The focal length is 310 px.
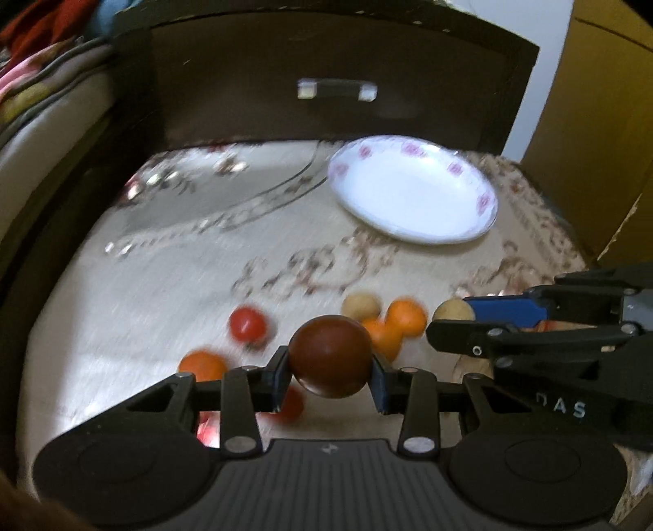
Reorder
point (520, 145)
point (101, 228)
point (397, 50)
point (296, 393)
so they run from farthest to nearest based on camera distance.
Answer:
point (520, 145) > point (397, 50) > point (101, 228) > point (296, 393)

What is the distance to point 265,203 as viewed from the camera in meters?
0.295

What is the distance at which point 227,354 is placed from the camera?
19.8 cm

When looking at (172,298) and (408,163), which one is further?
(408,163)

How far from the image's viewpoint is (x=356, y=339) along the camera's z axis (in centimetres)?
12.3

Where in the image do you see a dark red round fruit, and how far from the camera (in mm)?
(330,356), 118 mm

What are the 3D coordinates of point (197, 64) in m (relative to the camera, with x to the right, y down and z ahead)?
(-0.150, -0.250, 0.258)

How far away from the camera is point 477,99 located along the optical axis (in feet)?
1.045

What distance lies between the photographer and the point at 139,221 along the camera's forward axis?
0.866 feet

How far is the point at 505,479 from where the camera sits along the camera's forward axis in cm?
4.3

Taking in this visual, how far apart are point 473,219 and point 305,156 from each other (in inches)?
8.11

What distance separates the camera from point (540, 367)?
0.293ft

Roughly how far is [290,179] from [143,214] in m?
0.165

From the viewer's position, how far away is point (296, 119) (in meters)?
0.336

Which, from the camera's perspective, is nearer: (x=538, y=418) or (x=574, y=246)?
(x=538, y=418)

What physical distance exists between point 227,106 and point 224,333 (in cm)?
27.2

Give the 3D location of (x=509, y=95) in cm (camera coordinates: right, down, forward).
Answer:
(25.3, -26.1, 30.8)

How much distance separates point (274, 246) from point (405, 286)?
11.8 cm
